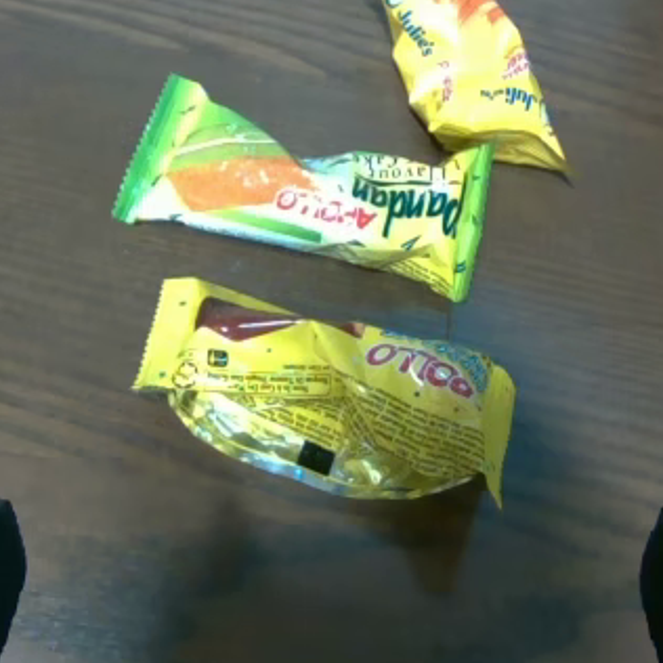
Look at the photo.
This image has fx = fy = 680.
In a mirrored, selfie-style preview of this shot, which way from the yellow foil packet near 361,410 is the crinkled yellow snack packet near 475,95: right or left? left
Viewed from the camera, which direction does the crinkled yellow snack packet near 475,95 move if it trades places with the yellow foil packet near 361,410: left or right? left
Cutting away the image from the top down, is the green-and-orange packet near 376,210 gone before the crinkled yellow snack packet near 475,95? no
